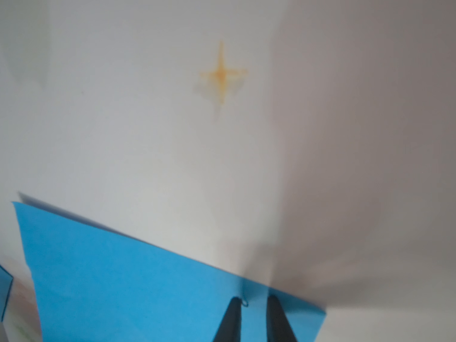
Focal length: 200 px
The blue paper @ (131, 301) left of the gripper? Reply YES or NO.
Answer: YES.
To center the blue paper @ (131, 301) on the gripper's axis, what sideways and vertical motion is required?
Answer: Left by 8.4 centimetres, then down by 3.7 centimetres.
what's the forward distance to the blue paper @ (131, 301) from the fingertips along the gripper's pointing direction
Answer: About 2.7 centimetres.
